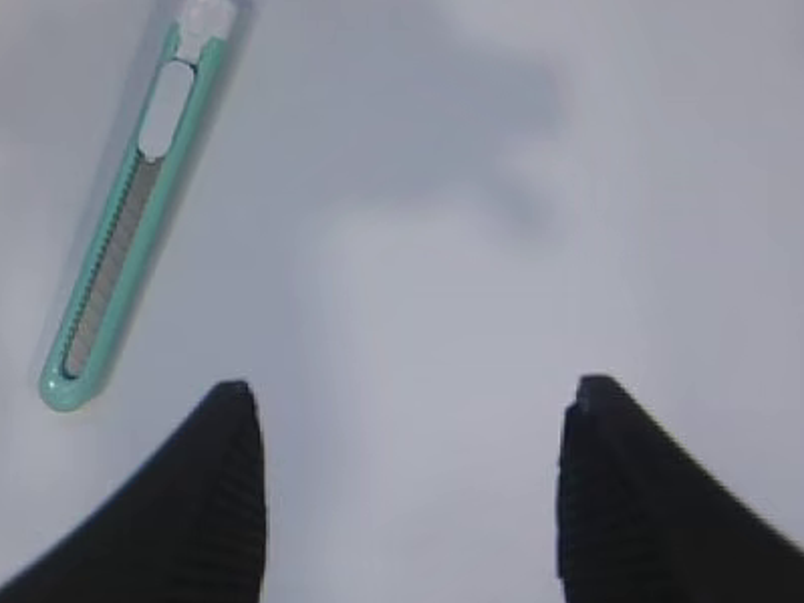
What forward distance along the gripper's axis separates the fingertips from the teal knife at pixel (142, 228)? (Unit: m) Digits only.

0.158

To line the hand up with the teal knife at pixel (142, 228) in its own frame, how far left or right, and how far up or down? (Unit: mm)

74 to the left; 52 down

